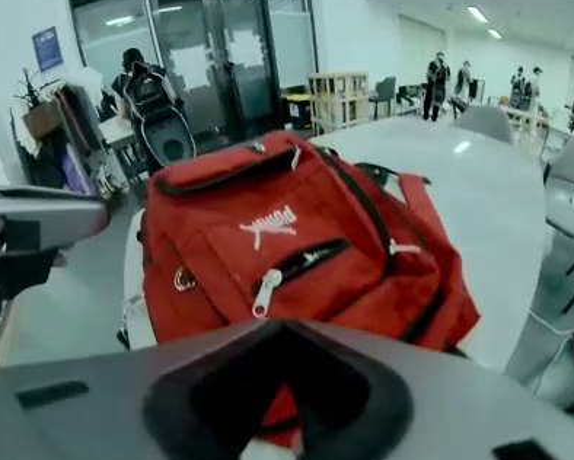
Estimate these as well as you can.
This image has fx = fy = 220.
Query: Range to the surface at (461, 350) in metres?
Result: 0.17 m
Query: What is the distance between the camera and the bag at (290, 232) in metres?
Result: 0.24 m
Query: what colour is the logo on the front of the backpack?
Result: The logo is white.
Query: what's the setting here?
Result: Indoor office or lab space
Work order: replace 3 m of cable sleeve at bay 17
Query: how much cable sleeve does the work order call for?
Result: It calls for 3 m of cable sleeve.
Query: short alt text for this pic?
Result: Red backpack on a white table
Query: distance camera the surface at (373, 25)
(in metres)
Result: 2.89 m
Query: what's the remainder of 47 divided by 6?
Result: The remainder is 5.
